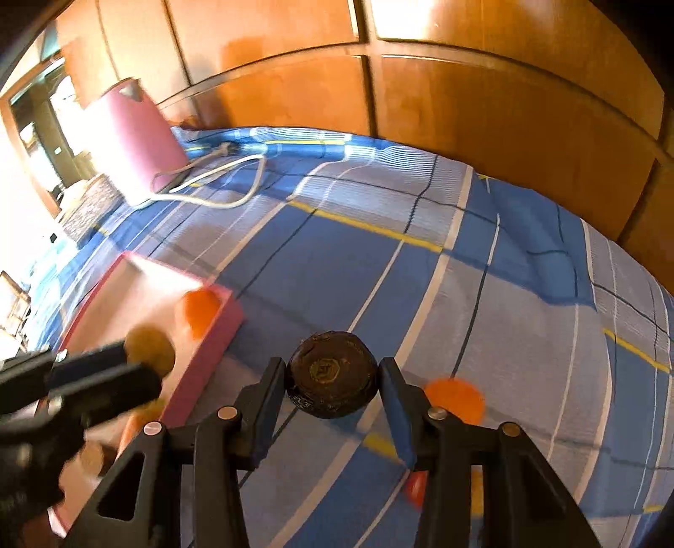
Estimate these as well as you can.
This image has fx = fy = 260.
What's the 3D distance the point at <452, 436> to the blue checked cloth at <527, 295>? 16.7 cm
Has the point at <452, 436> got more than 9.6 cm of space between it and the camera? no
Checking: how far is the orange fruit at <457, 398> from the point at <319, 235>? 17.8 cm
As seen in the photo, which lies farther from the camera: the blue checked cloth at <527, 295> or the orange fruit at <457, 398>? the blue checked cloth
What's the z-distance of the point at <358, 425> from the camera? 14.2 cm
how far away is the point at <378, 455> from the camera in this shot 12.9 cm
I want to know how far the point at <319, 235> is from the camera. 23.5 cm
